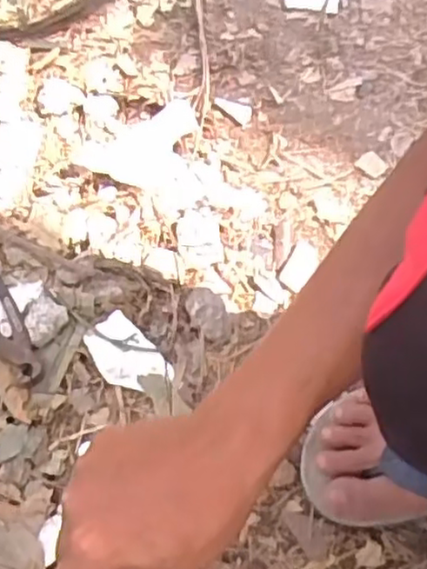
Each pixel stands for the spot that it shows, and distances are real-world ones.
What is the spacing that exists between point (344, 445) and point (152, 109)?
0.38 meters

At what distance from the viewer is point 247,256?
0.65m

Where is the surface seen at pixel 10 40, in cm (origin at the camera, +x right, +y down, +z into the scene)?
(-22.4, -26.9, 73.7)

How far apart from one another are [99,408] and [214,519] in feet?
0.87

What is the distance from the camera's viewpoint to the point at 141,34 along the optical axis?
753 mm

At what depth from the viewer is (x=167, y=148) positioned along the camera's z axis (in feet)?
2.27

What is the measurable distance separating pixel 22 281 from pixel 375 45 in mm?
461

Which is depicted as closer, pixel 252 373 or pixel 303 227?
pixel 252 373

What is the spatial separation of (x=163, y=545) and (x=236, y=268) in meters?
0.34

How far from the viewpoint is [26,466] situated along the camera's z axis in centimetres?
55.9

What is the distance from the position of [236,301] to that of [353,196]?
0.16 metres

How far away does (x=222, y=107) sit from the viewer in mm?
720

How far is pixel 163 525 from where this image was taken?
1.109ft

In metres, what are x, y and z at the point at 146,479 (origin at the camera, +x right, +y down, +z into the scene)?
(-0.035, 0.100, 0.347)

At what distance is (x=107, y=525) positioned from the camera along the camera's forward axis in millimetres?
334

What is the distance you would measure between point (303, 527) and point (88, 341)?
23.6cm

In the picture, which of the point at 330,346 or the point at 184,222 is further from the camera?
the point at 184,222

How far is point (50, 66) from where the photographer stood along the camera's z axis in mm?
724

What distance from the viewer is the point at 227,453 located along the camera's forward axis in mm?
349

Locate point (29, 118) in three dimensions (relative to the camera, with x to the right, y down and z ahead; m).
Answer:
(-0.197, -0.176, 0.712)
